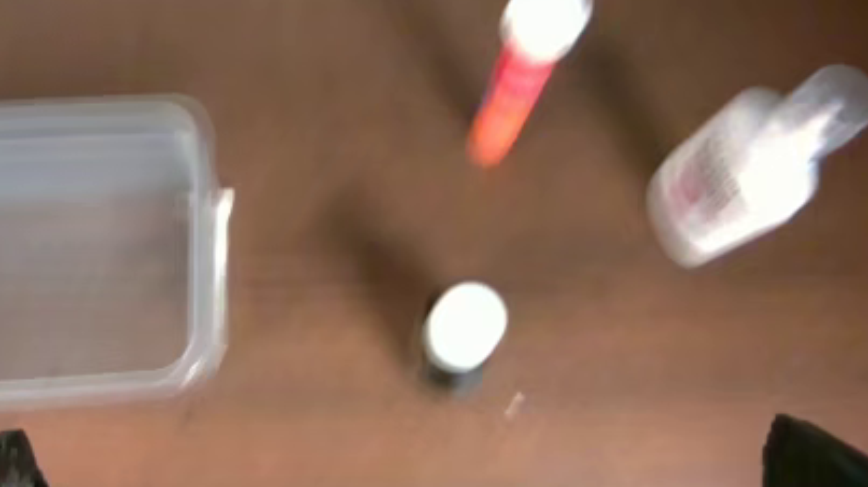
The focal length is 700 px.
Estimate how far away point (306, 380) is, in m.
0.395
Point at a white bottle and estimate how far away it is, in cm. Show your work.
Location: (735, 182)
Edge pixels: (720, 110), (802, 204)
Size in pixels = √((802 − 720)² + (204 − 110)²) = 125 px
Real size ≈ 5.9 cm
Depth = focal length × real size / size in pixels = 700 × 5.9 / 125 = 33.0 cm
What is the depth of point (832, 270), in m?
0.423
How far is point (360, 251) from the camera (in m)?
0.419
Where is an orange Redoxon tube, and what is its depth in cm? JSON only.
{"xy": [548, 3], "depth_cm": 31.2}
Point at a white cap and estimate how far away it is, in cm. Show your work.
Location: (468, 319)
Edge pixels: (430, 359), (496, 294)
Size in pixels = √((496 − 430)² + (359 − 294)²) = 93 px
Real size ≈ 4.1 cm
Depth = focal length × real size / size in pixels = 700 × 4.1 / 93 = 30.9 cm
